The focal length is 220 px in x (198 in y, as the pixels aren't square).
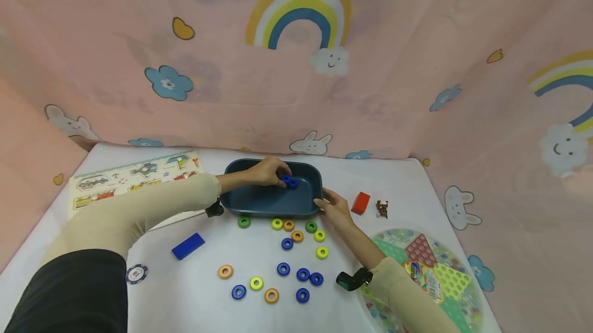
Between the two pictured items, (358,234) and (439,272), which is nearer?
(358,234)

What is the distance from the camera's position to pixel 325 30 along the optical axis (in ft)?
1.200

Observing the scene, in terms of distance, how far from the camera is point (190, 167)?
24.03 inches

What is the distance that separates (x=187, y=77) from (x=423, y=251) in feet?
2.228

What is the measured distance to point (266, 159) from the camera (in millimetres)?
517

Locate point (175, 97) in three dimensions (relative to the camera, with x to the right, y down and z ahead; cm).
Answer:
(-24.6, -15.9, 44.8)

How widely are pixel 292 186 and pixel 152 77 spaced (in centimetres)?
40.7

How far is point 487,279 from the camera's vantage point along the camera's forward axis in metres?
0.508

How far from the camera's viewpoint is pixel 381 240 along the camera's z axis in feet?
1.800

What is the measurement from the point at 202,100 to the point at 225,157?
235 mm

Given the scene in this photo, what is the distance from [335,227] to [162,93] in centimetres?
46.7

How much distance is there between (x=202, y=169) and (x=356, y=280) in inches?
19.01

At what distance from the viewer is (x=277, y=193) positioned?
23.45 inches

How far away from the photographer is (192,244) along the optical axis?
1.586 feet

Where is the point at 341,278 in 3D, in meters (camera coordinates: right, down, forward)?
(0.091, 0.242, 0.426)

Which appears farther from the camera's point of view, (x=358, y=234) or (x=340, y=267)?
(x=340, y=267)

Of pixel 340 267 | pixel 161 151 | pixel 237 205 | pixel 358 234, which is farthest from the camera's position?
pixel 161 151

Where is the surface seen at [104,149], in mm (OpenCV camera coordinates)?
(-550, -58, 631)

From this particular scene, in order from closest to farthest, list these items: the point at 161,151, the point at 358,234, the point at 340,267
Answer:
the point at 358,234 < the point at 340,267 < the point at 161,151

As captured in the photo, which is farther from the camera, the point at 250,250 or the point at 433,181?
the point at 433,181

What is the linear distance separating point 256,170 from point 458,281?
0.543 m

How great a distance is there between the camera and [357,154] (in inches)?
27.06

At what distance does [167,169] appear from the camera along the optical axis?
597 millimetres
